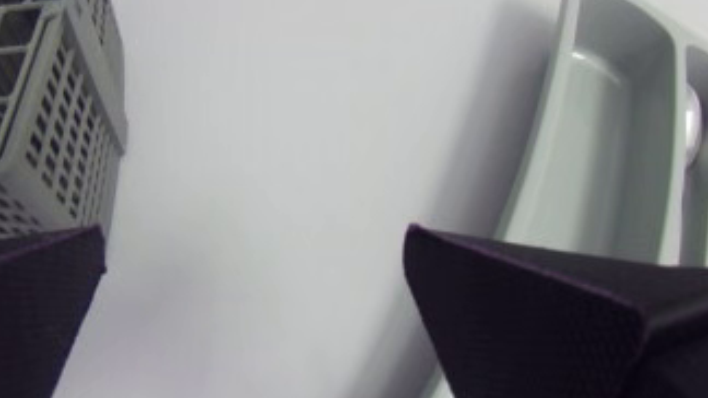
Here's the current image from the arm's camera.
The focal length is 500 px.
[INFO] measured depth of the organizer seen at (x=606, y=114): 299 millimeters
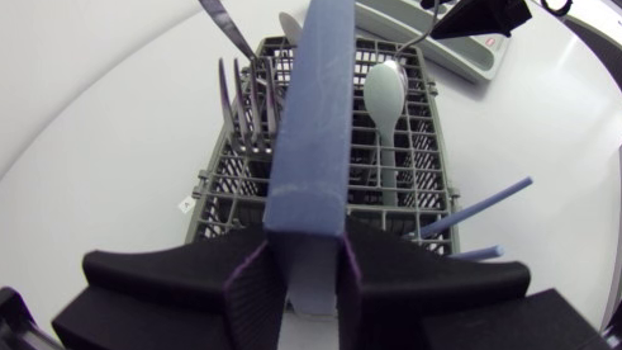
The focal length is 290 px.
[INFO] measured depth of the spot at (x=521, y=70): 396 millimeters
